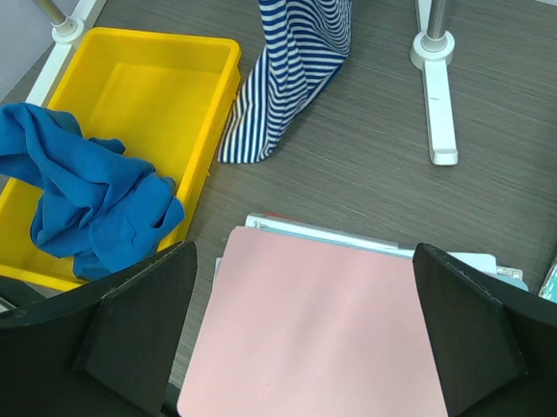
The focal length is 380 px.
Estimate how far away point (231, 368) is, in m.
0.41
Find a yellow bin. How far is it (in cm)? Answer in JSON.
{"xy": [152, 91], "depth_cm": 58.2}
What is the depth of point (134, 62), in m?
0.60
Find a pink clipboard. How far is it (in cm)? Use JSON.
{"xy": [313, 347], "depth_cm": 40.8}
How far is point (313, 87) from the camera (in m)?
0.51
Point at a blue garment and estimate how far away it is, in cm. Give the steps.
Location: (106, 212)
Edge pixels: (33, 241), (108, 140)
Size in pixels = sqrt((108 - 33)^2 + (241 - 140)^2) = 126 px
True size: about 16.0 cm
Distance = focal length * true size / size in pixels = 380 * 16.0 / 126 = 48.3 cm
